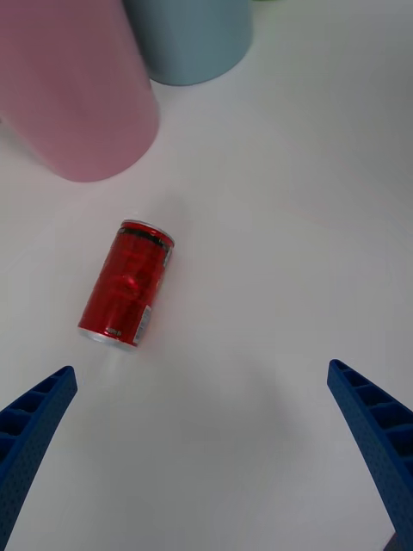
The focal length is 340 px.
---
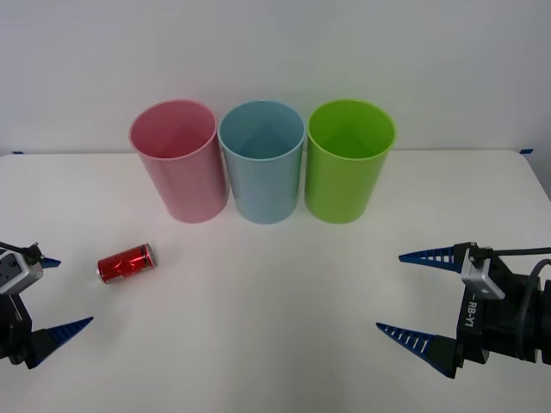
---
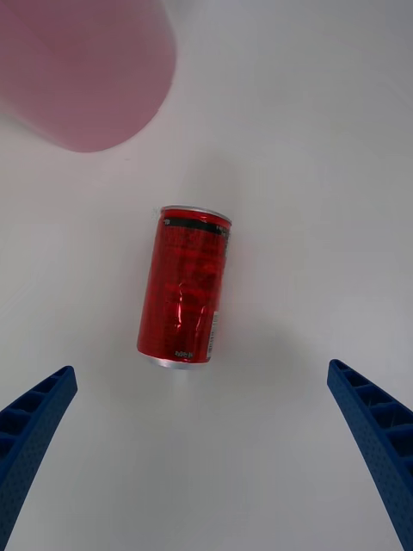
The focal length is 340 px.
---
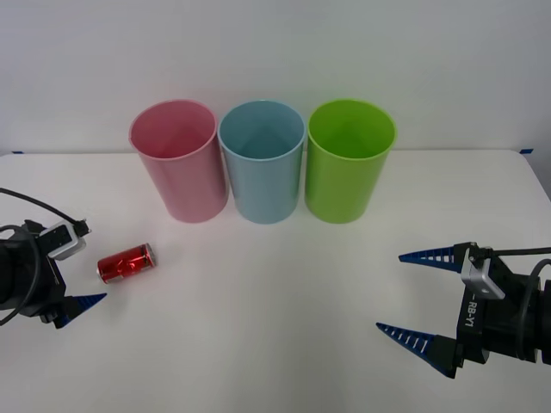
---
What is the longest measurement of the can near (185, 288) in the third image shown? I'd guess 10.4 centimetres.
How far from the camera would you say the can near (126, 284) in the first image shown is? Estimated at 27.9 centimetres.
